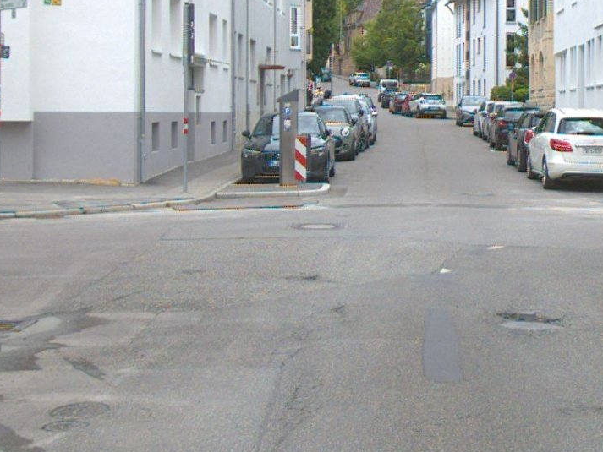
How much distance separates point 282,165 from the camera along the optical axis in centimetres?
2706

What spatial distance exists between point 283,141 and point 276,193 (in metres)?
1.05

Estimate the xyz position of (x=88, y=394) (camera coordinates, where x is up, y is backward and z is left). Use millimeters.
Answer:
(-930, -8172, 1227)

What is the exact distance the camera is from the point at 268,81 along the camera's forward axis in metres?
52.3

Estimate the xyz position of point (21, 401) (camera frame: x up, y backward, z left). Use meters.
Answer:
(-0.94, -8.04, 1.58)

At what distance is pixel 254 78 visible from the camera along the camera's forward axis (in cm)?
4737

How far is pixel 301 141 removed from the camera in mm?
25227

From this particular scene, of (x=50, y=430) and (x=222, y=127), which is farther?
(x=222, y=127)

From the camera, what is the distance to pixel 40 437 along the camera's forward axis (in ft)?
23.4

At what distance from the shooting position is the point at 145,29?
2678 cm

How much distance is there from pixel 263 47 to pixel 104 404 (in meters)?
41.5

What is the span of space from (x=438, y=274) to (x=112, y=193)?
12516 millimetres

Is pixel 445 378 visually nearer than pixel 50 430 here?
No

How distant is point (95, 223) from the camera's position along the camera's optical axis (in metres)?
19.8

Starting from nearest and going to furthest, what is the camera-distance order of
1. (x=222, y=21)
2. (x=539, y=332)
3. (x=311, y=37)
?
(x=539, y=332), (x=222, y=21), (x=311, y=37)

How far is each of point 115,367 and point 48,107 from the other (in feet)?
59.7

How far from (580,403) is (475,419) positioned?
2.73ft

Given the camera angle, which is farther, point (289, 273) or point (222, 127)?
point (222, 127)

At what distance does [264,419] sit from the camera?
23.9 ft

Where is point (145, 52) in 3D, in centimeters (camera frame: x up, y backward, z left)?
(322, -2681, 302)

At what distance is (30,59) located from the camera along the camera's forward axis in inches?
1032

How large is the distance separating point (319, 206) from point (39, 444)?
15.3 m

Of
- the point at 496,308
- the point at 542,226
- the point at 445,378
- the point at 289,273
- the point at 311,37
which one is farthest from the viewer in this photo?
the point at 311,37
